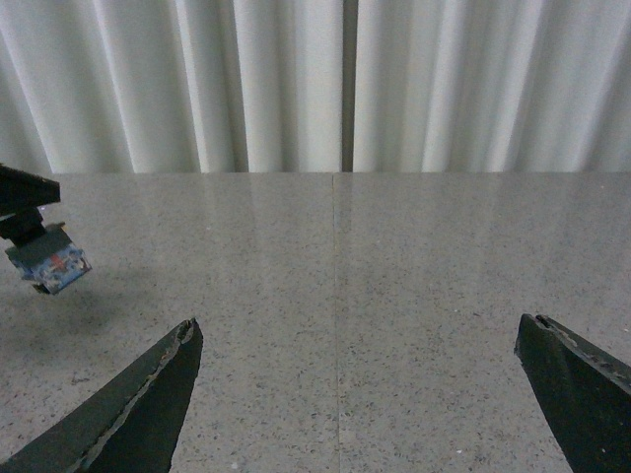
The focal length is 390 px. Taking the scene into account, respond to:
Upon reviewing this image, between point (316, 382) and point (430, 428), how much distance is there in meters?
0.082

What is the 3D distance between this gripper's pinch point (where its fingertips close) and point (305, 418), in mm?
185

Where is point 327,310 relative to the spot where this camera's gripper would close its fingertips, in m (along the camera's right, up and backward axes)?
(0.003, -0.040, -0.252)

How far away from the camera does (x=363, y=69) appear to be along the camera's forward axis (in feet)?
1.956

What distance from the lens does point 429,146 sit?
0.664 m

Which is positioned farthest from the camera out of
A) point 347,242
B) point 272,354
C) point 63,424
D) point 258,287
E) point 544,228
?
point 544,228

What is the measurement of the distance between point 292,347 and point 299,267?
0.371 ft

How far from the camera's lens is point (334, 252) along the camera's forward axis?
0.437 m

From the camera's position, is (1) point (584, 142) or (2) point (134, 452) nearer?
(2) point (134, 452)

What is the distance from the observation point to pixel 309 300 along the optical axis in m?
0.366

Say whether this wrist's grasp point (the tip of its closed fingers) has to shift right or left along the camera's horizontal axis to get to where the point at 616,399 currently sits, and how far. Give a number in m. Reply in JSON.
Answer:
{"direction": "right", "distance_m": 0.047}

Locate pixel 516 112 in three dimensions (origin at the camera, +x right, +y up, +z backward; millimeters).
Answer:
(321, 206, -625)

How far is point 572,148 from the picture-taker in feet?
2.174

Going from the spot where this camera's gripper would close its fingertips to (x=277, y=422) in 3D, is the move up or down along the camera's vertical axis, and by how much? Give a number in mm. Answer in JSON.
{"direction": "down", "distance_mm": 96}

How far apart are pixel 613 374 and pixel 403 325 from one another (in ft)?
0.877

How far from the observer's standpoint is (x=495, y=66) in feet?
2.003

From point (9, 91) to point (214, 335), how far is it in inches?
23.20

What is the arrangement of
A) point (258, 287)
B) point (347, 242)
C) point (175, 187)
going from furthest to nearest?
point (175, 187), point (347, 242), point (258, 287)

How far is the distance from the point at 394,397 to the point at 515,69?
556 mm

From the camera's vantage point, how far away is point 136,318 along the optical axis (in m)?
0.342

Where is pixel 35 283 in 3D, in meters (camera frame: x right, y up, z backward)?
(-0.205, -0.031, -0.284)

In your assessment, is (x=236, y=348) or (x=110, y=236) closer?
(x=236, y=348)

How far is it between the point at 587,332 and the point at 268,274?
29.1 cm

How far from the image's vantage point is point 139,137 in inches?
25.05

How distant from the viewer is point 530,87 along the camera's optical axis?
611 millimetres

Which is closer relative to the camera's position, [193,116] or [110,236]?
[110,236]

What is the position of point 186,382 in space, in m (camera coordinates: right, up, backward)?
(-0.030, -0.033, -0.090)
